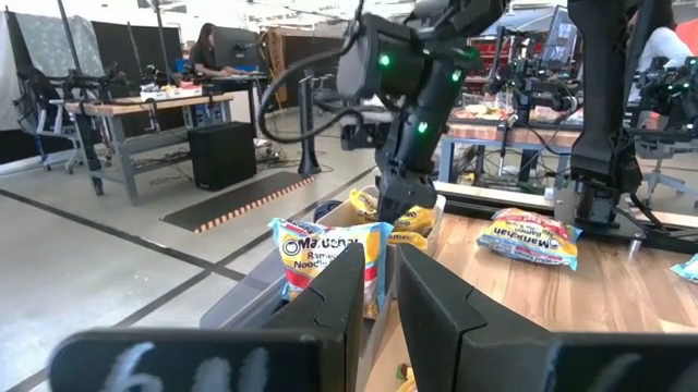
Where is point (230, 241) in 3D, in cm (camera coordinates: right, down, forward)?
(-84.7, 29.6, 247.8)

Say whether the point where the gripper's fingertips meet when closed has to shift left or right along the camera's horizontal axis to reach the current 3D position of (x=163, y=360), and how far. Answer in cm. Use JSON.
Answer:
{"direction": "left", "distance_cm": 2.9}

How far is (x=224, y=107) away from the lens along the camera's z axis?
3899mm

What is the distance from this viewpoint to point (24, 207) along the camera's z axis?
3.098 m

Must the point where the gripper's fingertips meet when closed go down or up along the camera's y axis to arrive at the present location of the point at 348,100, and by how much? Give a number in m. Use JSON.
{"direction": "up", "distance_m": 0.117}

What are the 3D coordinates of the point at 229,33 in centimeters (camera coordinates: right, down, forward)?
(-142.6, -194.5, 411.1)

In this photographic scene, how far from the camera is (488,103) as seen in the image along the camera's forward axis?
201.6cm

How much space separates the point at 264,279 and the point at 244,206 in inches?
109.63

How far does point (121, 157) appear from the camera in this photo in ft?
10.123

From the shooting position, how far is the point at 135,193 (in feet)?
10.478

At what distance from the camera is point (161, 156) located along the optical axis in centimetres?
385.0

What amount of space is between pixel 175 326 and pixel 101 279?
735 mm

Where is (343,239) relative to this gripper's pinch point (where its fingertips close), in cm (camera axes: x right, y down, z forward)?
(-1.9, 2.5, 27.7)

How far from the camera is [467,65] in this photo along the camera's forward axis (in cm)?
34.8

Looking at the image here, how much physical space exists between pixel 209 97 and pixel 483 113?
2.766m

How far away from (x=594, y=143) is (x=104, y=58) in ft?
14.540

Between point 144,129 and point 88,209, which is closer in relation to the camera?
point 88,209

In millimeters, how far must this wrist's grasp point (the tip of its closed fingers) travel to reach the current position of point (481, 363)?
57

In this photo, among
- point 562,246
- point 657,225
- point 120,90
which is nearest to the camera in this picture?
point 562,246

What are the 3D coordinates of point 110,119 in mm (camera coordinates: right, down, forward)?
(-2030, -674, 2952)

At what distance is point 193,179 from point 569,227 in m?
3.801

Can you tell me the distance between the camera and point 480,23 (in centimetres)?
32.8

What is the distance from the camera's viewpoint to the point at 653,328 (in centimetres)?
39.4

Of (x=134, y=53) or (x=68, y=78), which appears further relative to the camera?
(x=134, y=53)

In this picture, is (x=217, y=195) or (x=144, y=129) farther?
(x=144, y=129)

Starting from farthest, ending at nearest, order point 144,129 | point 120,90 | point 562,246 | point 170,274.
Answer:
point 144,129 > point 120,90 > point 170,274 > point 562,246

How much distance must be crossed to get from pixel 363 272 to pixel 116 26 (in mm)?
4732
